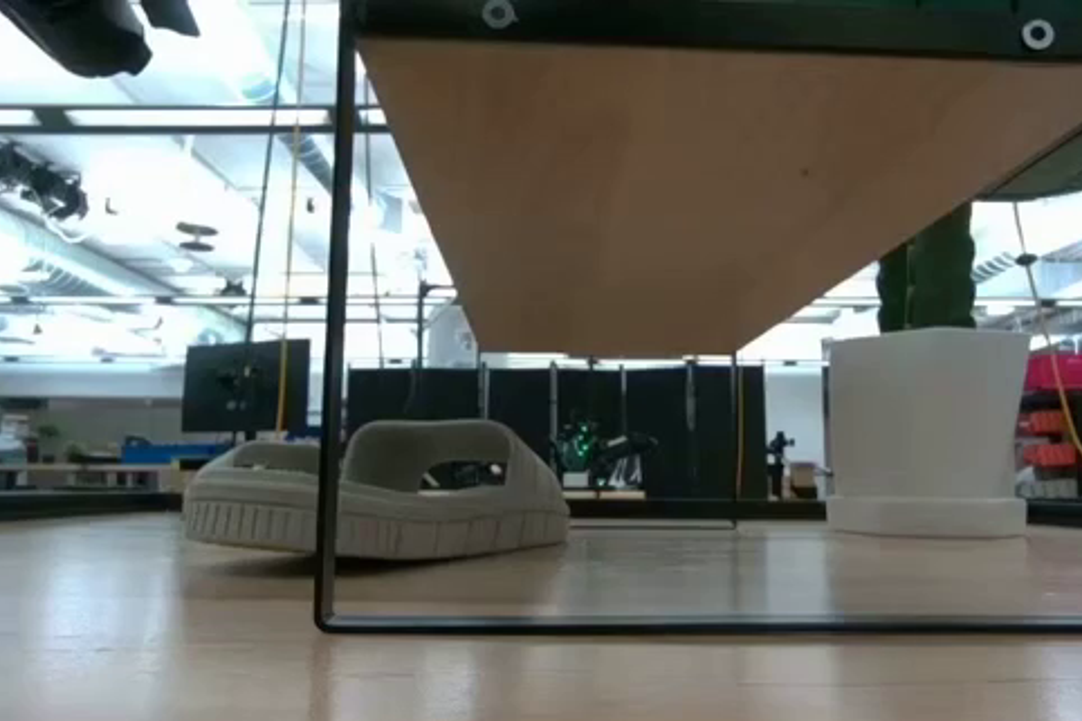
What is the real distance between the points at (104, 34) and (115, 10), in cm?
1.5
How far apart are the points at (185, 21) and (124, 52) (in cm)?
4.6
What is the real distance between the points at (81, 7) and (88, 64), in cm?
4.3
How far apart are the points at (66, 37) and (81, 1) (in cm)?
2.3
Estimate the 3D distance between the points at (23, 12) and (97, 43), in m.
0.037
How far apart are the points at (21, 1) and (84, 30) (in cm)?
2.9
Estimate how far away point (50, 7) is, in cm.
39.6
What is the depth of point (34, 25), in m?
0.406
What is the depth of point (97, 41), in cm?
42.4
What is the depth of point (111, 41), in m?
0.430
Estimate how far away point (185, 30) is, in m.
0.443
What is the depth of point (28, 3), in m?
0.393
